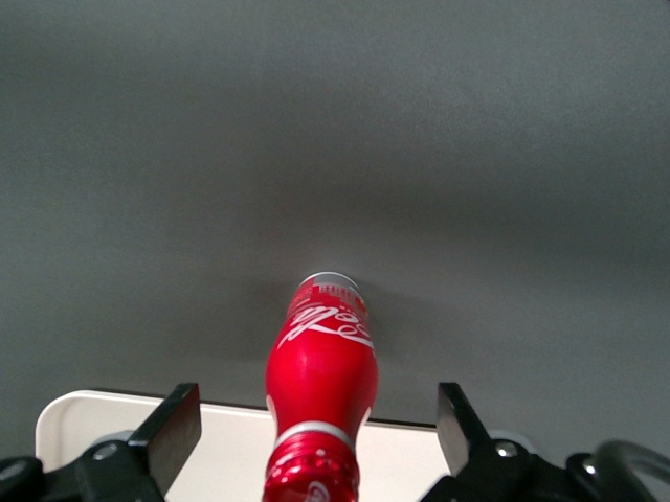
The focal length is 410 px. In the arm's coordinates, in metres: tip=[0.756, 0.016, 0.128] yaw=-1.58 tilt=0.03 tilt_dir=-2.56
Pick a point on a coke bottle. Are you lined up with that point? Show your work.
Coke bottle: pixel (320, 366)
Going straight down, the gripper lands at: (314, 390)
Offset right in the image ≈ 0.003 m
Offset up in the image ≈ 0.011 m
Image right, in the arm's axes = (cos(yaw), sin(yaw)) = (cos(-1.58), sin(-1.58)) = (-0.009, -1.000)
Image up, in the arm's axes = (-sin(yaw), cos(yaw)) = (1.000, -0.009)
Move = offset right · image right + offset up · image up = 0.003 · (-0.009, -1.000) + 0.011 · (1.000, -0.009) = (0.011, -0.003) m
Goal = tip + move = (0.756, 0.016) + (0.011, -0.003) = (0.767, 0.013) m
Distance to move = √(0.011² + (-0.003)²) = 0.011 m
Lined up (within 0.02 m)? 0.011 < 0.02, so yes
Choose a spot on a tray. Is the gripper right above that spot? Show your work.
Tray: pixel (231, 443)
Going straight down, the gripper lands at: (314, 390)
Offset right in the image ≈ -0.071 m
Offset up in the image ≈ -0.109 m
Image right, in the arm's axes = (cos(yaw), sin(yaw)) = (cos(-1.58), sin(-1.58)) = (-0.009, -1.000)
Image up, in the arm's axes = (-sin(yaw), cos(yaw)) = (1.000, -0.009)
Move = offset right · image right + offset up · image up = -0.071 · (-0.009, -1.000) + (-0.109) · (1.000, -0.009) = (-0.108, 0.072) m
Goal = tip + move = (0.756, 0.016) + (-0.108, 0.072) = (0.648, 0.088) m
Distance to move = √((-0.108)² + 0.072²) = 0.130 m
Lined up (within 0.02 m)? 0.130 ≥ 0.02, so no
